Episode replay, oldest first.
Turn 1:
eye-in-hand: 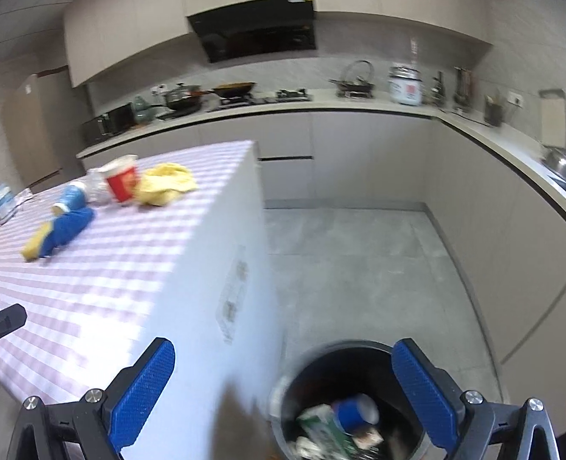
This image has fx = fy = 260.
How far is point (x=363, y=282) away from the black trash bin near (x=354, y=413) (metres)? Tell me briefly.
~1.03 meters
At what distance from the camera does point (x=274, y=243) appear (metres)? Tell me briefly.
1.71 meters or so.
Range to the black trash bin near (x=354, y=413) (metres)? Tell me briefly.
That's 0.38 meters.
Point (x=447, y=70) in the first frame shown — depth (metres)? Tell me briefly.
Approximately 1.59 meters.
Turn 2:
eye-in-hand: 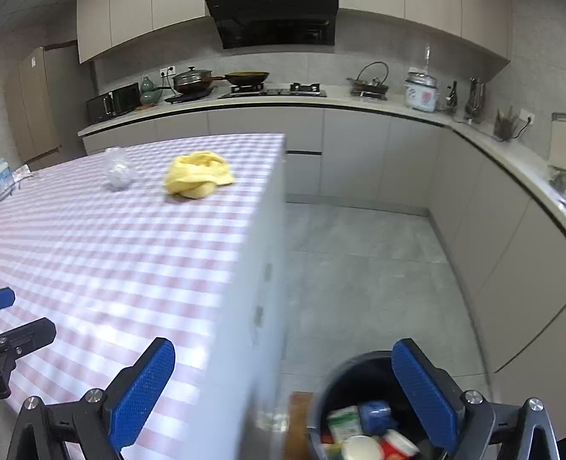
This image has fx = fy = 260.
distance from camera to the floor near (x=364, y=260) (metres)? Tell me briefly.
The camera is 1.51 meters from the floor near (x=364, y=260).
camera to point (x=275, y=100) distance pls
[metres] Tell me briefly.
That's 1.56 meters.
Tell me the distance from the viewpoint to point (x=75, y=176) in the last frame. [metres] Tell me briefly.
Maybe 0.53 meters.
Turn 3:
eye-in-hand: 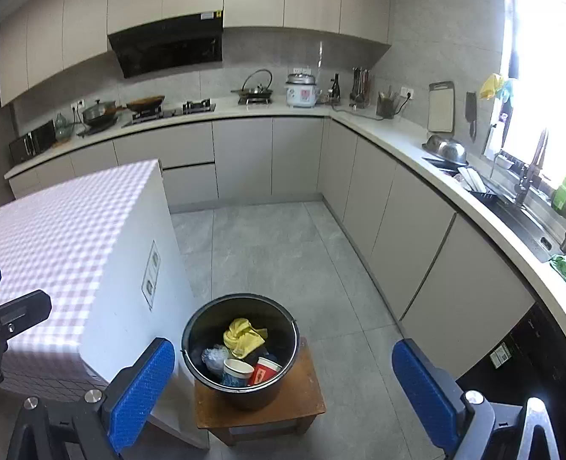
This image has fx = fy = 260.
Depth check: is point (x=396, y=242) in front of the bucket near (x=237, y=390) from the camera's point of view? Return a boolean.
false
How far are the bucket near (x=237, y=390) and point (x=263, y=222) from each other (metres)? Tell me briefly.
Roughly 1.66 meters.
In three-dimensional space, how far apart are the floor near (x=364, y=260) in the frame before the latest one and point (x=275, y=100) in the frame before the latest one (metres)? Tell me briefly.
It comes to 1.18 meters.
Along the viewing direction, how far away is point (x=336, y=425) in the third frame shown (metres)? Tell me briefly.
It's 0.85 meters away.
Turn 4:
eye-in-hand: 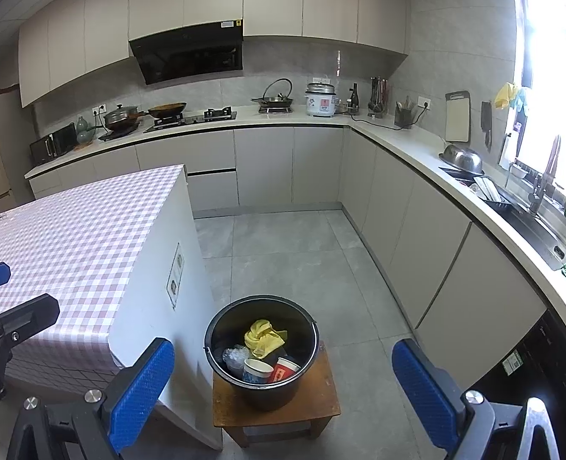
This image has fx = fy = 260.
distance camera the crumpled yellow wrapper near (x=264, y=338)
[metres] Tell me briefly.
Its depth is about 0.60 meters.
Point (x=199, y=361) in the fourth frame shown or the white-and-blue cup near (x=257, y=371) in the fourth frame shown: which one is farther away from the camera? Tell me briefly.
Point (x=199, y=361) in the fourth frame shown, I'd say.
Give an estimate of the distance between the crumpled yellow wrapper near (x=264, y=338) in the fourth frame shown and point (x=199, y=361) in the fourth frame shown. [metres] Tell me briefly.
Best guess: 0.34 meters.
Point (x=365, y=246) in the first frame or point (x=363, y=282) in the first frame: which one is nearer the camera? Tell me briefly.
Point (x=363, y=282) in the first frame is closer to the camera.
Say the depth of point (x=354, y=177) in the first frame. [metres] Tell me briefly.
Approximately 1.83 meters.
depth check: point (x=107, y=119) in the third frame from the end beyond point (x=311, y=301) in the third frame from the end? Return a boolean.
true
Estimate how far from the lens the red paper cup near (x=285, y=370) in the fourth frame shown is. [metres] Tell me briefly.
Maybe 0.54 meters.
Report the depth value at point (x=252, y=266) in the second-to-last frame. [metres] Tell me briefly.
Maybe 1.63 meters.
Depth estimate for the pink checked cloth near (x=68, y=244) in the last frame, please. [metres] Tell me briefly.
It's roughly 0.46 meters from the lens.
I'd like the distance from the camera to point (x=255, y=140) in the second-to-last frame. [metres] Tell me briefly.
It's roughly 1.89 meters from the lens.
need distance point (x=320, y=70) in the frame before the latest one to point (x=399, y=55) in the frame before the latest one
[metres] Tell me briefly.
Around 0.75 meters.
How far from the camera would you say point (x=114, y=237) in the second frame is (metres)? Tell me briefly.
Roughly 0.30 meters from the viewpoint.
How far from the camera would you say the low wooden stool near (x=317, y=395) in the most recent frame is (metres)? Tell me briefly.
I'd say 0.61 meters.
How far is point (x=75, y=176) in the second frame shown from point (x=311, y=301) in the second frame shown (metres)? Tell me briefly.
The distance is about 1.15 meters.
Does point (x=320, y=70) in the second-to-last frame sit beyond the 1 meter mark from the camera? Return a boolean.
true
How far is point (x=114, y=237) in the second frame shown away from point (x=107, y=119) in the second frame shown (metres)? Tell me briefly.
approx 2.27 meters
